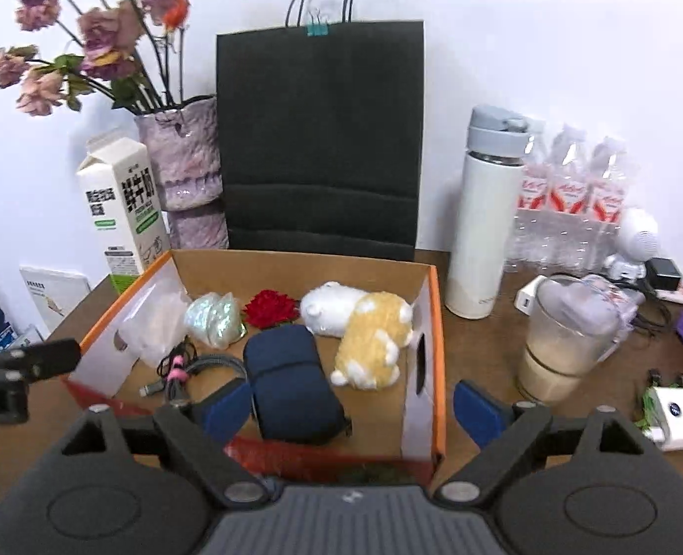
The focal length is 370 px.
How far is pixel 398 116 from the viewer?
357mm

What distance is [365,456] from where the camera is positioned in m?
0.21

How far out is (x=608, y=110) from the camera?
37.3 cm

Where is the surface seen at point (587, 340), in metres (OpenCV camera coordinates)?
(0.195, 0.048, 0.241)

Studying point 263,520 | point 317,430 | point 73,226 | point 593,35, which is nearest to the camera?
point 263,520

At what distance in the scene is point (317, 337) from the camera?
39.3 cm

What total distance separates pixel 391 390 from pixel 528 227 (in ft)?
1.01

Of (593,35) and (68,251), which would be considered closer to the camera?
(593,35)

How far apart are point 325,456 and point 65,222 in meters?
0.89

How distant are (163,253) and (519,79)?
512 millimetres

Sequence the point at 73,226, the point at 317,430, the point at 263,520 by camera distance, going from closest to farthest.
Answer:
the point at 263,520, the point at 317,430, the point at 73,226

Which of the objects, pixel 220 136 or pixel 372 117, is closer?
pixel 372 117

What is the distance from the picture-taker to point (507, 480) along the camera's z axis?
0.191 ft

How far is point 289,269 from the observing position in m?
0.42

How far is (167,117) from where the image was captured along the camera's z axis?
0.40 m

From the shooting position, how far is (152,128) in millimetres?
410

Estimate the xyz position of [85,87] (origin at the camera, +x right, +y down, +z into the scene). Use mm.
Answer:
(-344, -259, 354)

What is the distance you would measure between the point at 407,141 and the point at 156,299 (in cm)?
31.4

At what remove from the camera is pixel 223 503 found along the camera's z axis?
0.05m

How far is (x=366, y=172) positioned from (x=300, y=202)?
94 millimetres

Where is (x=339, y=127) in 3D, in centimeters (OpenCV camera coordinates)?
(-0.3, -16.8, 38.9)

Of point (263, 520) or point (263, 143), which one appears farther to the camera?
point (263, 143)

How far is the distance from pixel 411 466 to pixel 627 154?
1.690ft
